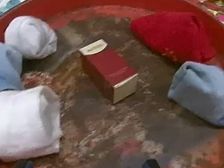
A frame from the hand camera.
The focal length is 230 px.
(1) The dark red box near [110, 71] less wide than 55mm? (Y/N)
Solution: Y.
(2) checking depth order, the white sock roll near [19, 122] or the red pouch near [174, 35] nearer the camera?
Solution: The white sock roll.
(3) What's the camera's distance to the small white ball near [31, 37]? A rough figure will do.
Solution: 223mm.
(4) How far do you reckon the dark red box near [110, 71] is from the small white ball near [31, 37]? A rough figure will do.
Solution: 87mm.
(5) How far from the camera would you say the dark red box near [110, 71] is? A rough figure will do.
Solution: 212mm.
(6) How big is the dark red box near [110, 71] along its longest side? A rough figure will do.
Solution: 66mm.
